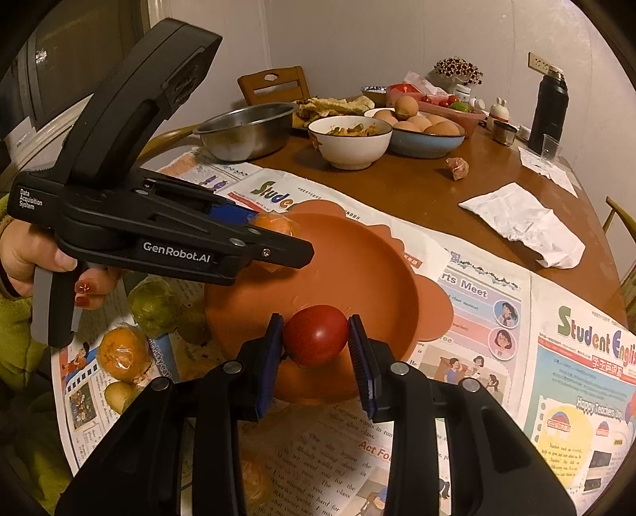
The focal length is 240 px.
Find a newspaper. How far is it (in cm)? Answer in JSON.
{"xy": [325, 459], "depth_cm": 10.1}
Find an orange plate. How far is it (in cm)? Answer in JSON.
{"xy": [358, 271], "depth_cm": 18.0}
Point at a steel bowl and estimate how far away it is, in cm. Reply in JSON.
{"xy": [253, 131], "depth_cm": 31.5}
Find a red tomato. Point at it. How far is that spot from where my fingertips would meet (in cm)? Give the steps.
Where the fingertips would meet: pixel (317, 328), depth ≈ 12.9 cm
Red tomato: pixel (317, 334), depth ≈ 10.4 cm
Forward = object depth - fingertip depth = 10.4 - 12.9 = -2.5 cm
Right of the fingertips ≈ 0.0 cm
Down from the fingertips ≈ -0.5 cm
Total distance = √(forward² + right² + down²) = √((-2.5)² + 0.0² + (-0.5)²) = 2.5 cm
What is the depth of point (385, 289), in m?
0.163
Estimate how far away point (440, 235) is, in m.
0.212
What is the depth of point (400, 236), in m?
0.203
